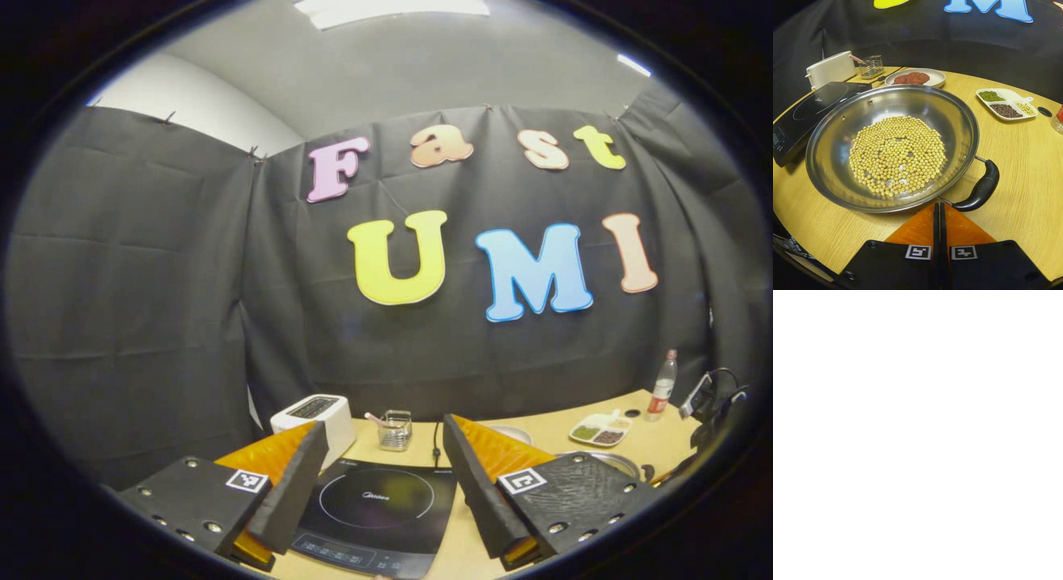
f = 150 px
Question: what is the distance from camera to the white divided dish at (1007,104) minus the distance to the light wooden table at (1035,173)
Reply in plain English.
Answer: Along the viewing axis, the white divided dish at (1007,104) lies beyond the light wooden table at (1035,173) by 13.7 cm.

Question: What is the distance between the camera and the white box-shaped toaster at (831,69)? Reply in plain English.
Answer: The depth of the white box-shaped toaster at (831,69) is 46.7 cm.

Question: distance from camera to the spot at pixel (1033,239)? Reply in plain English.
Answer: From the viewpoint of this photo, the spot at pixel (1033,239) is 12.1 cm away.

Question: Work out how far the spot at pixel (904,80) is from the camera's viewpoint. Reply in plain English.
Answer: Along the camera's viewing axis, the spot at pixel (904,80) is 46.5 cm out.

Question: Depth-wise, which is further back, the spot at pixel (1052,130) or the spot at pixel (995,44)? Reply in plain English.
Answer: Given the spot at pixel (1052,130) and the spot at pixel (995,44), the farther one from the lens is the spot at pixel (995,44).

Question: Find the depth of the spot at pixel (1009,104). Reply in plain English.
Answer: The distance from the camera to the spot at pixel (1009,104) is 33.7 cm.

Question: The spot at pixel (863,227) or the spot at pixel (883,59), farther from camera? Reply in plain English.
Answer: Of the spot at pixel (863,227) and the spot at pixel (883,59), the more distant from the viewpoint is the spot at pixel (883,59).

